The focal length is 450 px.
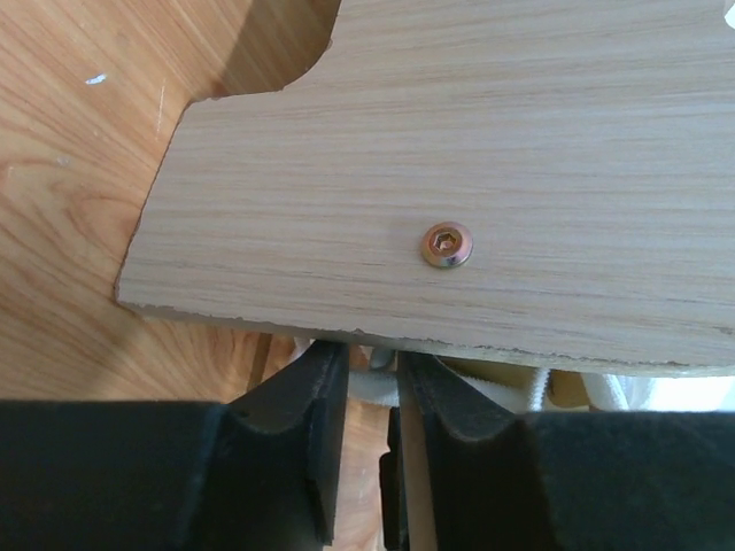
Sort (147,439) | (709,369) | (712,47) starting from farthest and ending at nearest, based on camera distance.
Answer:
(712,47) > (709,369) > (147,439)

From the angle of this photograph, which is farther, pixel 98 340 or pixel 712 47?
pixel 98 340

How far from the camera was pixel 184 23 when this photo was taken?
15.0 centimetres

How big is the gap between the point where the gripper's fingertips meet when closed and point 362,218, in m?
0.05

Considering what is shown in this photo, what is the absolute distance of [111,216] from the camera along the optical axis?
0.427 ft

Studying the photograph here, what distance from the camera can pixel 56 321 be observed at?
0.12m

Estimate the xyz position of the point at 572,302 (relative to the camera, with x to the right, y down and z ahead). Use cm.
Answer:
(4.0, 0.5, 9.1)

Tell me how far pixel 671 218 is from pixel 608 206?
0.040 feet

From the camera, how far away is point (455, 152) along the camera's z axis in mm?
113

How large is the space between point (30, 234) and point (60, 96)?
0.119 feet

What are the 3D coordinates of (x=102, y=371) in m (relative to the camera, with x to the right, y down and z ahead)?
(-0.080, 0.027, 0.131)

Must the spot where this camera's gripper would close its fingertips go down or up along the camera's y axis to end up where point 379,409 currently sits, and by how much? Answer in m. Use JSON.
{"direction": "down", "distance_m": 0.090}

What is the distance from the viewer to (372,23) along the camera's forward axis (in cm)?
14.1

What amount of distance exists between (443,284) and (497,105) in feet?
0.17

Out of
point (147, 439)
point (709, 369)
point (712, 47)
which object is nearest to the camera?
point (147, 439)

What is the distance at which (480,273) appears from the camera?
9.9cm

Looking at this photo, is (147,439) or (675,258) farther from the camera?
(675,258)

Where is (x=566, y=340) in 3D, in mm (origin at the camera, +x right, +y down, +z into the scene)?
(38, 12, 89)

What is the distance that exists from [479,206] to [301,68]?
160 mm

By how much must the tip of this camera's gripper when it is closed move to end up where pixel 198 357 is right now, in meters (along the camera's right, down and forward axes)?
(-0.066, 0.011, 0.019)

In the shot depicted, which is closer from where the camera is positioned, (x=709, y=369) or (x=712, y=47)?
(x=709, y=369)

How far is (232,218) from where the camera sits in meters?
0.13

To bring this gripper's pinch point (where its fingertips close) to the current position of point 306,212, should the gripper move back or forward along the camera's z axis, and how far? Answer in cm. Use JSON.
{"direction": "back", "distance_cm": 2.9}

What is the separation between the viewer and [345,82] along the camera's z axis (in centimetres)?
13.5

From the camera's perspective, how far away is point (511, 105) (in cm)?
11.4

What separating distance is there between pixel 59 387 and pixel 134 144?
0.07 m

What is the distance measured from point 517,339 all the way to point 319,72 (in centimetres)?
10.2
